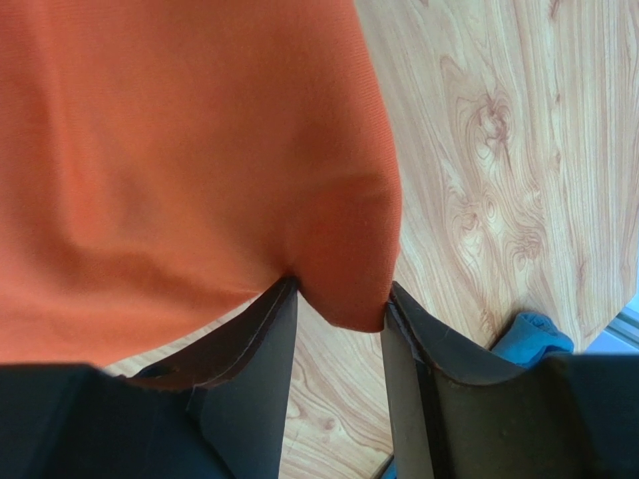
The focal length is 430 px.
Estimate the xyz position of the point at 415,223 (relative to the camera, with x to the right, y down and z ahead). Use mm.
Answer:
(54, -9, 238)

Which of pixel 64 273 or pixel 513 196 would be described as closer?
pixel 64 273

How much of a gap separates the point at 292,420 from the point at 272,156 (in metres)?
0.175

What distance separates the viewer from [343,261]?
142mm

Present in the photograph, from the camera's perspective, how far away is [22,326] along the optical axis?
0.147 metres

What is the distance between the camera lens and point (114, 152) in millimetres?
140

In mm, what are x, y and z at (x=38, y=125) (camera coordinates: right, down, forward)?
(-82, -33, 127)

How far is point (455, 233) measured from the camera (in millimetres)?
261

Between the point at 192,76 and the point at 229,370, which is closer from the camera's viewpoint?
the point at 229,370

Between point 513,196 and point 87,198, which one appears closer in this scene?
point 87,198

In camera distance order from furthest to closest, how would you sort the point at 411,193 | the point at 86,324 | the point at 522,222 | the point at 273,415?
the point at 522,222
the point at 411,193
the point at 86,324
the point at 273,415

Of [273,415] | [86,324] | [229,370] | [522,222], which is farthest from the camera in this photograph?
[522,222]

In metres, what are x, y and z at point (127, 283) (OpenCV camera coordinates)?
(-0.068, 0.016, 0.156)

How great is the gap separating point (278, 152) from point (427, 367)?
0.302 ft

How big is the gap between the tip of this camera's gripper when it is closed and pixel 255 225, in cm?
3.7

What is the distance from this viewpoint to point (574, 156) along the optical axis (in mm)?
294

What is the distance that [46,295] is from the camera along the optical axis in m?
0.145

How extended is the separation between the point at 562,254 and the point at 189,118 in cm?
32.4

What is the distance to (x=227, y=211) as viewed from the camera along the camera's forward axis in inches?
6.10

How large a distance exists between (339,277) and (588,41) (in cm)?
23.1

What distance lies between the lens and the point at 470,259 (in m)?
0.282

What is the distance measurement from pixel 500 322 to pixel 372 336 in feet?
0.453

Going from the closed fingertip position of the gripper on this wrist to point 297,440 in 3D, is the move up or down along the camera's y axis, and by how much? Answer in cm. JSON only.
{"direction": "down", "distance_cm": 10.8}

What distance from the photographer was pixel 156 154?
144 millimetres

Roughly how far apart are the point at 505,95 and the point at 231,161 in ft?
0.548

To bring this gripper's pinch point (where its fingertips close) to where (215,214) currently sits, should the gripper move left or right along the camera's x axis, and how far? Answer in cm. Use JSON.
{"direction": "left", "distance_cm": 4.3}

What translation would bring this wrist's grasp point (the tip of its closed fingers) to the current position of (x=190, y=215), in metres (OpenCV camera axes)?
(-0.052, -0.025, 0.005)
